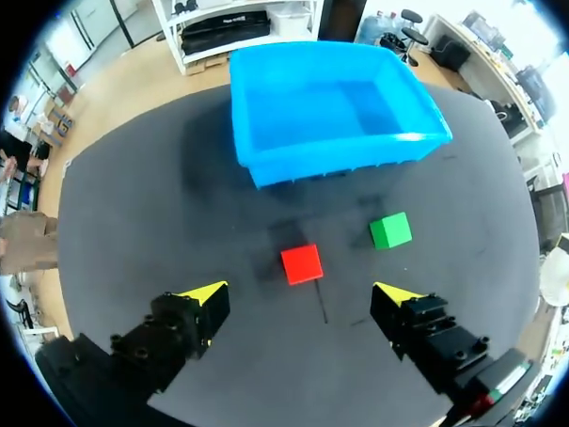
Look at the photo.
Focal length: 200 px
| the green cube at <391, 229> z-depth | 167 mm |
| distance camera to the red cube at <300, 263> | 162 mm |
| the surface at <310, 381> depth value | 156 mm |
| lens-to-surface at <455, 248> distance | 190 mm |
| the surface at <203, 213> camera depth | 200 mm |
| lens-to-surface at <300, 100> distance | 228 mm |
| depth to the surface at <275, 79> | 222 mm |
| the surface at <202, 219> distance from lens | 198 mm |
